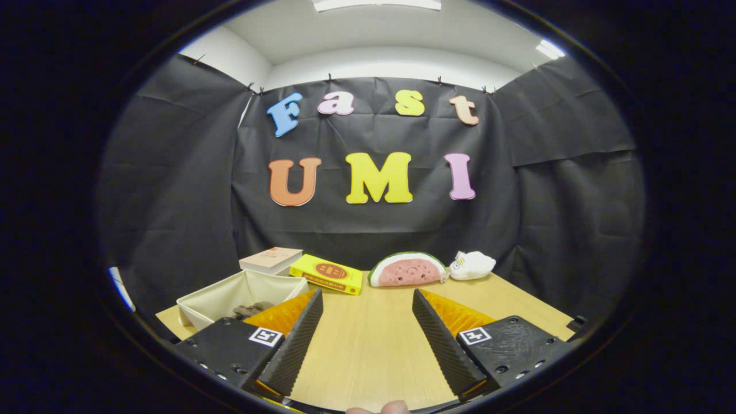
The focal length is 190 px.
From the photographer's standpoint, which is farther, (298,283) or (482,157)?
(482,157)

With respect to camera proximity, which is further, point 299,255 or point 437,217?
point 437,217

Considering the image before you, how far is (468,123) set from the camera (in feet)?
3.129

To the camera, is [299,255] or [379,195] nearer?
[299,255]

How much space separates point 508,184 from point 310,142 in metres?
1.249

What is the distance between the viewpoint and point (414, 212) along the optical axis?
3.179 ft

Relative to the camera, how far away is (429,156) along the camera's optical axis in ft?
3.200

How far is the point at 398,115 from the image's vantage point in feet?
3.200

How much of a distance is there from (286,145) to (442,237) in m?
1.117

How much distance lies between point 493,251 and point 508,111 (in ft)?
3.576

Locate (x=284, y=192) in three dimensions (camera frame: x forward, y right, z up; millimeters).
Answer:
(979, -510, 109)

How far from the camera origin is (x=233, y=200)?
931 mm

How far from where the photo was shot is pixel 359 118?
97.6 cm

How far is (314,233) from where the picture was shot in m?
0.968

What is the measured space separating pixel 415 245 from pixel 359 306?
0.547m

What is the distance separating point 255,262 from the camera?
575mm

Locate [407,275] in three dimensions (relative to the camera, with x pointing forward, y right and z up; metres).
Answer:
(0.635, 0.125, -0.277)

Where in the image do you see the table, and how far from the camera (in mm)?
[368,345], 306 mm
